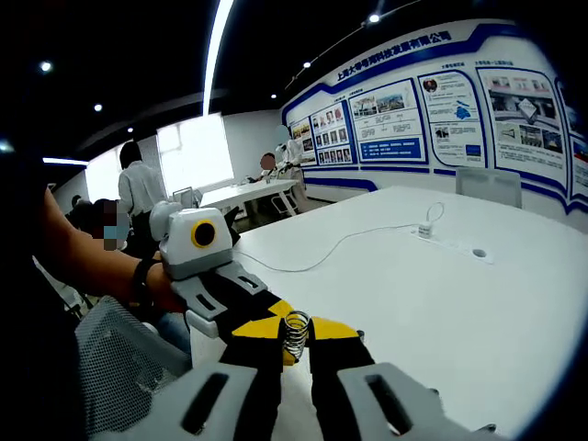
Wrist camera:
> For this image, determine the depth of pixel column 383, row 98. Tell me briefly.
The depth is 1941 millimeters.
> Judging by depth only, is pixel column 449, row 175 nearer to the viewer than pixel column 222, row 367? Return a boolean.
false
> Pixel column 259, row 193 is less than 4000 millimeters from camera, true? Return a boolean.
true
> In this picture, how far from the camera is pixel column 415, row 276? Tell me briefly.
It's roughly 318 millimeters from the lens.
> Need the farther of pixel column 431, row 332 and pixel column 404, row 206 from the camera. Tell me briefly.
Pixel column 404, row 206.
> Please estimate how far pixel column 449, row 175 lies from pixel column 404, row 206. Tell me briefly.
I get 1607 millimeters.
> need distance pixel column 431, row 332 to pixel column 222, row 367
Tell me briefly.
Close to 276 millimeters.
